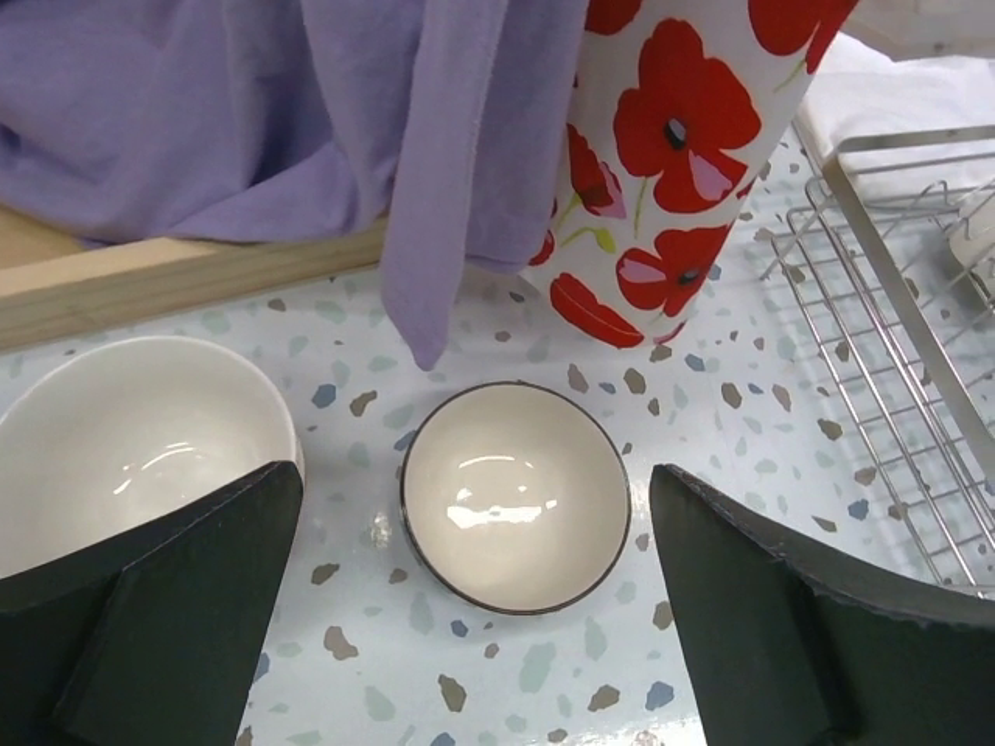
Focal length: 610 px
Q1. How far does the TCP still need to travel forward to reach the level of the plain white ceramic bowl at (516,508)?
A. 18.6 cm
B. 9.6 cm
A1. B. 9.6 cm

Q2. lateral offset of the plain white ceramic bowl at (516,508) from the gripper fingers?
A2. Right 1.4 cm

